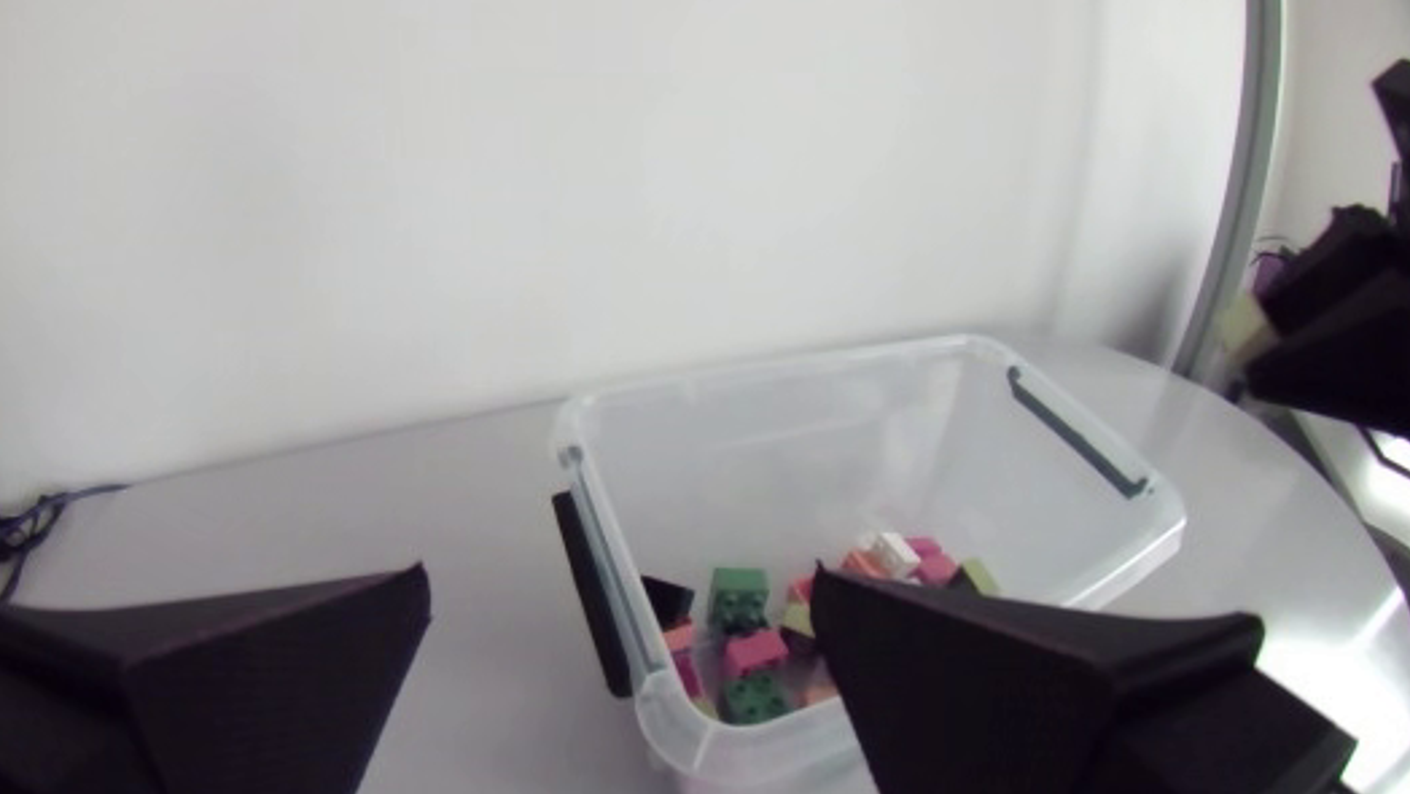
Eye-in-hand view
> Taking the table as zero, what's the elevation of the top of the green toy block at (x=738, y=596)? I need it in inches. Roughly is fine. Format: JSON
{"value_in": 2}
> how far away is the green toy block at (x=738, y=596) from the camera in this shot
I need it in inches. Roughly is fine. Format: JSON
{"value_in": 13}
